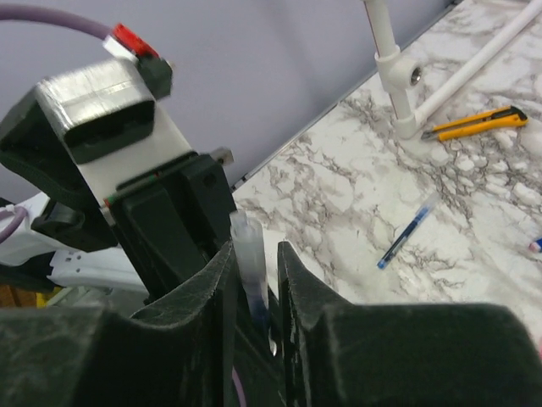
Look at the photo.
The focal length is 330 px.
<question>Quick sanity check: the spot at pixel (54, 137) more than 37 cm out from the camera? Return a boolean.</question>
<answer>false</answer>
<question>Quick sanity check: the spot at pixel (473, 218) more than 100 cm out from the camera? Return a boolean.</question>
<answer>false</answer>
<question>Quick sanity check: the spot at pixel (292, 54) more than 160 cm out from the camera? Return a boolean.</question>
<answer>false</answer>
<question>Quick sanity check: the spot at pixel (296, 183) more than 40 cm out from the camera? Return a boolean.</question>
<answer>true</answer>
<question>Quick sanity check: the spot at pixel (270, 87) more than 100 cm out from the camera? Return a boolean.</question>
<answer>false</answer>
